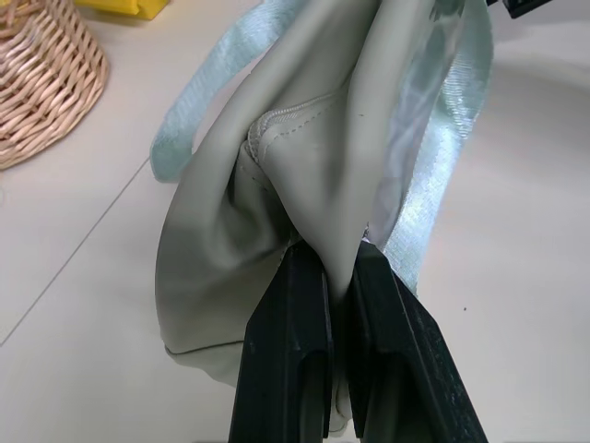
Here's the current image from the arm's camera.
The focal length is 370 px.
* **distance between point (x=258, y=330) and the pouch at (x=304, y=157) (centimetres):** 3.6
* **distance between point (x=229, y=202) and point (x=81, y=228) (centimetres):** 23.8
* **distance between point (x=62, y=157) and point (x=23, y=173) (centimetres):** 3.6
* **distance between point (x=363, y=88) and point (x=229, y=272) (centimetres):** 5.2
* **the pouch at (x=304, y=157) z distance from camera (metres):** 0.075
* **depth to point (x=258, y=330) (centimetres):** 6.2
